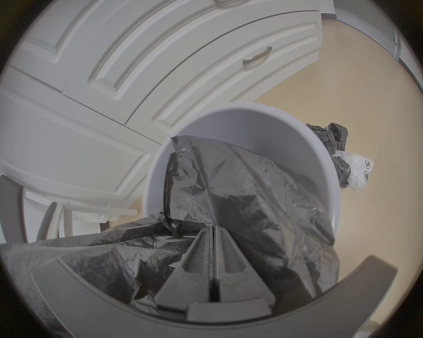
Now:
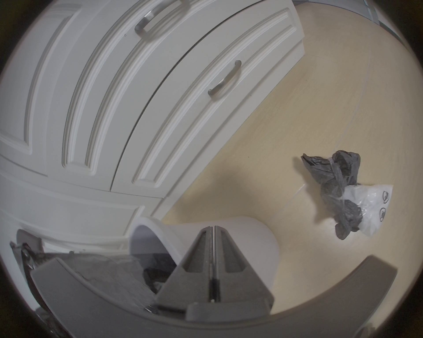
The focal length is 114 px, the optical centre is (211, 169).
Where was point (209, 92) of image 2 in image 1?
[244, 61]
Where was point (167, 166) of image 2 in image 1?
[188, 114]
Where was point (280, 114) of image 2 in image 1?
[289, 98]
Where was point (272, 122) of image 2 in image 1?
[282, 101]
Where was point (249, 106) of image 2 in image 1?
[266, 85]
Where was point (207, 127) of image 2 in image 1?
[232, 89]
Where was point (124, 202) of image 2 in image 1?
[132, 144]
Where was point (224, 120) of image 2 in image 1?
[246, 88]
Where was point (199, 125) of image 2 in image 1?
[226, 85]
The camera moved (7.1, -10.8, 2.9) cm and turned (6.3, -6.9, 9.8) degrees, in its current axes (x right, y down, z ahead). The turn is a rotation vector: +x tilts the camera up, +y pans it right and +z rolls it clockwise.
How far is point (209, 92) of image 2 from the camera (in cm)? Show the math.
In image 1: (244, 61)
Lens distortion: too large to triangulate
Estimated depth ~ 22.1 cm
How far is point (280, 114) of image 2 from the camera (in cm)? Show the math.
In image 1: (289, 98)
Lens distortion: too large to triangulate
Estimated depth ~ 28.3 cm
